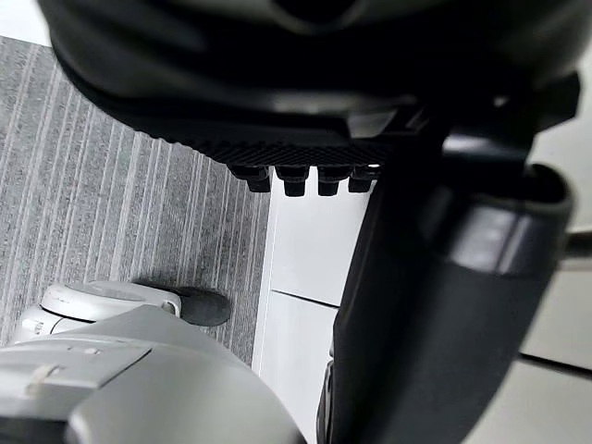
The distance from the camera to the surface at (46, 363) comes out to 8.5 cm.
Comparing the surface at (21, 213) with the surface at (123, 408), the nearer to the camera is the surface at (123, 408).
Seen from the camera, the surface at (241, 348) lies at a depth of 56.5 cm.
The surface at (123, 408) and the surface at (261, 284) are 52.6 cm apart.
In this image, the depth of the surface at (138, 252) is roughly 52.2 cm.
